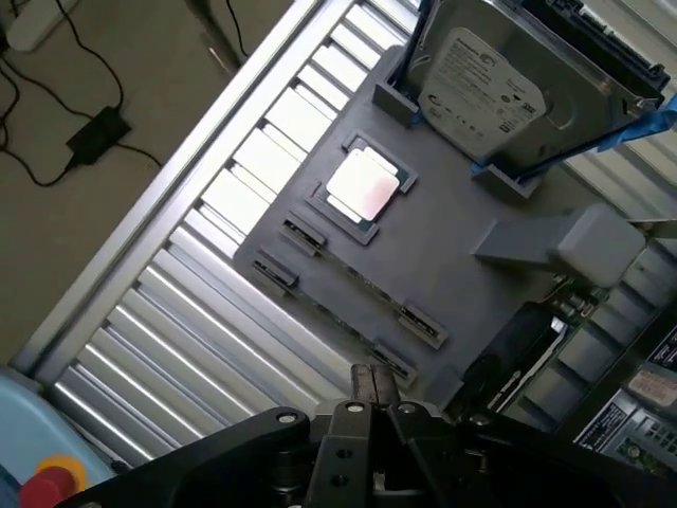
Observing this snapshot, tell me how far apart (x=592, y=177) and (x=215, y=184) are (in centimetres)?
29.1

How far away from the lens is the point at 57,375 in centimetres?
32.8

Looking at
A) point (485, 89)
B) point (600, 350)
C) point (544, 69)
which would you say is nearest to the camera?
point (544, 69)

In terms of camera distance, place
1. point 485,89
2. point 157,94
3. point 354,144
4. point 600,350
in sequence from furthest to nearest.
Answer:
point 157,94 → point 600,350 → point 354,144 → point 485,89

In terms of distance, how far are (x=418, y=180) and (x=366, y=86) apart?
0.081m

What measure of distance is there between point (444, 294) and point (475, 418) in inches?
8.39

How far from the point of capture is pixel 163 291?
32.7 cm

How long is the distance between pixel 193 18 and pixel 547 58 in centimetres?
126.8

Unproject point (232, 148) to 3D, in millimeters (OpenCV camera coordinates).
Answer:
(-81, -85, 321)

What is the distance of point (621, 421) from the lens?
0.996 feet

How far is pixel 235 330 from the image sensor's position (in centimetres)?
32.7

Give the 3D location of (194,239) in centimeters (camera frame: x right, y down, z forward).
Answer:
(-11.2, -1.5, 32.5)

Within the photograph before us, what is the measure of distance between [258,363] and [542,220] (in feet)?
0.740

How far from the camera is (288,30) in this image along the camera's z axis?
0.315 meters

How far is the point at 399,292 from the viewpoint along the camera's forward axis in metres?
0.313

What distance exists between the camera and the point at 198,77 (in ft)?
3.845

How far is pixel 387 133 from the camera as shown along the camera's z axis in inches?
12.19

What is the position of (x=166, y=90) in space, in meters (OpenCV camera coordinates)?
(-0.486, -0.479, 1.176)

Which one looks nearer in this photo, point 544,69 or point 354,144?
point 544,69

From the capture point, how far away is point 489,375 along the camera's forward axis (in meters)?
0.258

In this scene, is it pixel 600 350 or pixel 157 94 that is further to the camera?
pixel 157 94

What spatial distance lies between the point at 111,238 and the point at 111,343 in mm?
83
